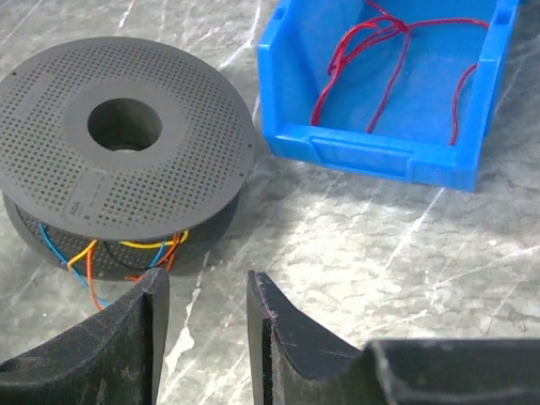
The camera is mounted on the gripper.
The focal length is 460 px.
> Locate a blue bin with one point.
column 362, row 149
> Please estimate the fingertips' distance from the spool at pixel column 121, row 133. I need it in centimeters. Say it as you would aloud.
Twenty-six centimetres.
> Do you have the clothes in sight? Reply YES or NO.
NO.
